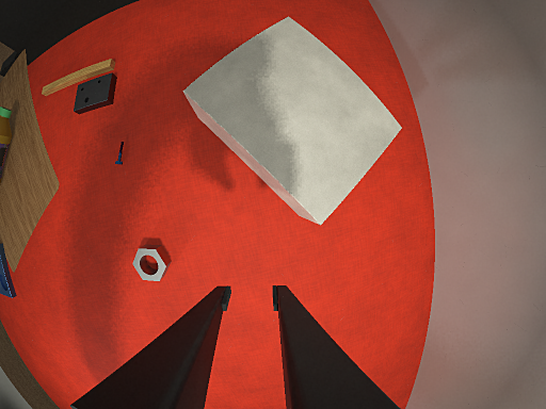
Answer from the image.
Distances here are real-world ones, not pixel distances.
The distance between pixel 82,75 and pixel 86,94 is 0.04m.
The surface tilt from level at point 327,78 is 0 degrees.
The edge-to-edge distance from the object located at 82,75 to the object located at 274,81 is 0.16m.
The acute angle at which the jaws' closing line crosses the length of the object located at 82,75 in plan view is 1 degree.
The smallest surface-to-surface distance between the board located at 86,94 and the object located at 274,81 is 0.13m.
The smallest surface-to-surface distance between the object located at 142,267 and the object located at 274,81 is 0.14m.
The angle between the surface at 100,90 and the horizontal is 0 degrees.
